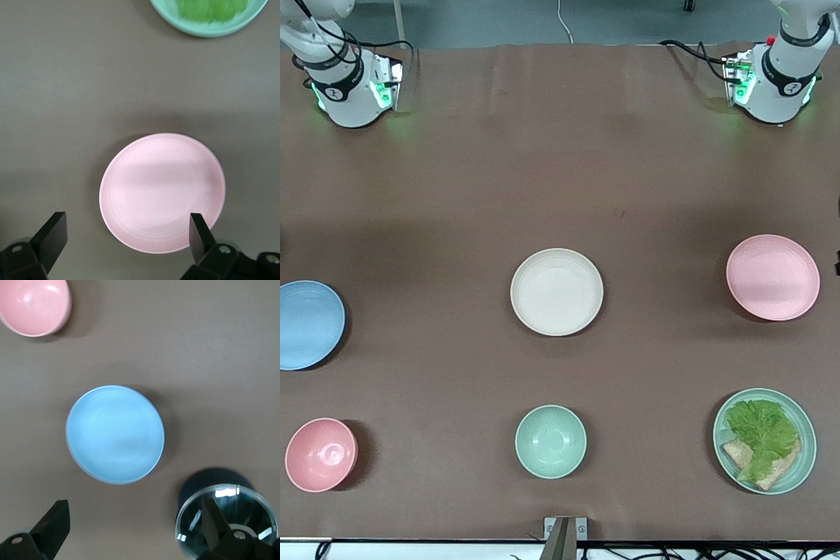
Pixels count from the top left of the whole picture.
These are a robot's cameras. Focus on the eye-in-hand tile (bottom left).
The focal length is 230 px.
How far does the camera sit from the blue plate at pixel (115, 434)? 468 millimeters
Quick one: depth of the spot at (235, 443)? 434 millimeters
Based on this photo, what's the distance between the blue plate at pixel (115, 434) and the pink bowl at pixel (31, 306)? 294 millimeters
